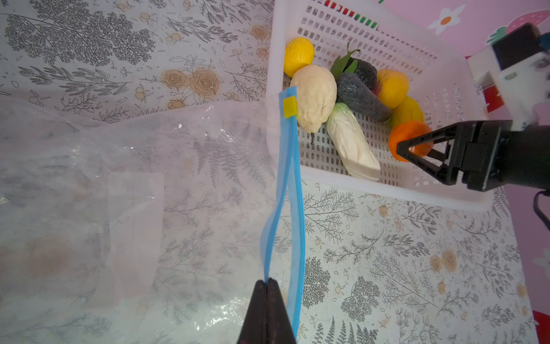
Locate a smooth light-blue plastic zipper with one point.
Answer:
(289, 149)

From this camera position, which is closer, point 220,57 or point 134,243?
point 134,243

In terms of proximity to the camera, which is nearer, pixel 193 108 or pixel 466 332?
pixel 193 108

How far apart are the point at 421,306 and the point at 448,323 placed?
0.223 feet

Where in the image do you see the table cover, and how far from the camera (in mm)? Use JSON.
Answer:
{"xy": [387, 268], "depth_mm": 326}

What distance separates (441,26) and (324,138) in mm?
441

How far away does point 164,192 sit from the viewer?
0.803ft

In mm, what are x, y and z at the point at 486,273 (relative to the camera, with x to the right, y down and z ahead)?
(457, 179, 400)

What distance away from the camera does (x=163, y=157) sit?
25.3 cm

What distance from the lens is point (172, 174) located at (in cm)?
25.2

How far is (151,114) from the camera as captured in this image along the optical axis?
258 mm

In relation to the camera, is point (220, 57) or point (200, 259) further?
point (220, 57)

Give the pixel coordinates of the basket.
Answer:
(387, 191)

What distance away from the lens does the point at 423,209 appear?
1.248ft

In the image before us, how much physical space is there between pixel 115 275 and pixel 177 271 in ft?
0.208

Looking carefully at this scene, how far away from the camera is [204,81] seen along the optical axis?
0.955ft

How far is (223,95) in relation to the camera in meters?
0.296

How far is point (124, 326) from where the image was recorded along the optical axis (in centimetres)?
20.7

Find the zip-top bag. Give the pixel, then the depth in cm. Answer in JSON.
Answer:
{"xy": [134, 178], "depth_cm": 23.8}

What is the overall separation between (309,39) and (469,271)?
20.36 inches

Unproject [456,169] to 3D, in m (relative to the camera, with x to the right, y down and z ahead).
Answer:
(0.214, -0.012, 0.218)
